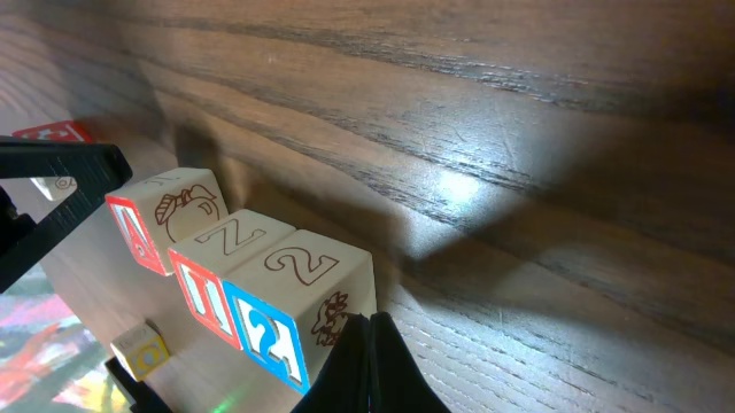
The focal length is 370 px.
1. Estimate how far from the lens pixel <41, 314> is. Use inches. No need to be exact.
38
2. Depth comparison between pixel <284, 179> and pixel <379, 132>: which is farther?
pixel <284, 179>
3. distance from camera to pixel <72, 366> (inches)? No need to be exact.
42
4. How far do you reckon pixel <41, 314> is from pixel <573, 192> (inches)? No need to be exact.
51
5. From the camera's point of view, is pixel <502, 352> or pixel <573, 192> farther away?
pixel <502, 352>
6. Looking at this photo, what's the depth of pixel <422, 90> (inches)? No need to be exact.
3
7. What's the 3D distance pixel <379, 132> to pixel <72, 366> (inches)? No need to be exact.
54
